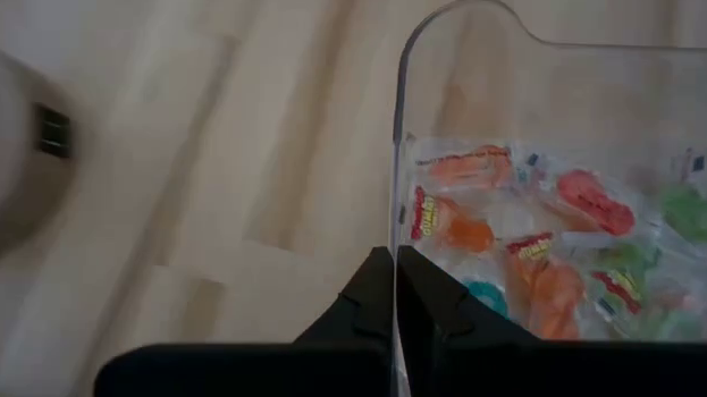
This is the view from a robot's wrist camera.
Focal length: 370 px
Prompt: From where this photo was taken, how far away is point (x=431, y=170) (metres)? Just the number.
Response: 0.223

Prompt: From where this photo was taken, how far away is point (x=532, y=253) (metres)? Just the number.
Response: 0.208

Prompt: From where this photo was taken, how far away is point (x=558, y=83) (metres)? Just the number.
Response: 0.235

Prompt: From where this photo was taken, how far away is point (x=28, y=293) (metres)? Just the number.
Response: 0.217

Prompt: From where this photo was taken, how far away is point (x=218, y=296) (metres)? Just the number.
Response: 0.215

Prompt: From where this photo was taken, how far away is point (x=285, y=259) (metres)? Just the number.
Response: 0.218

